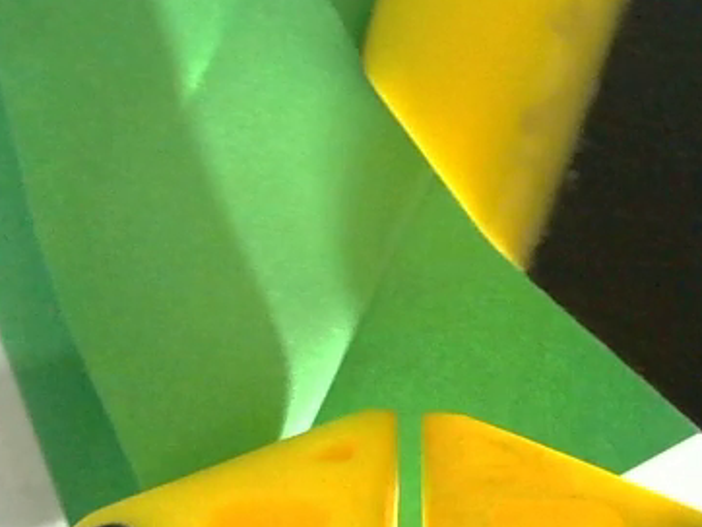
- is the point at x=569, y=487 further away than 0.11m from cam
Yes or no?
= no
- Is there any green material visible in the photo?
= Yes, green material is visible in the photo.
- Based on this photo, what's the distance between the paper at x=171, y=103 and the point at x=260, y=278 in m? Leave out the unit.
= 0.024
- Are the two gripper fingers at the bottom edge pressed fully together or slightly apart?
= Slightly apart
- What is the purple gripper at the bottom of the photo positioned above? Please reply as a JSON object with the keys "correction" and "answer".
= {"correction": "The gripper at the bottom of the photo is yellow, not purple.", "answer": "It appears to be positioned above green sheet-like material."}
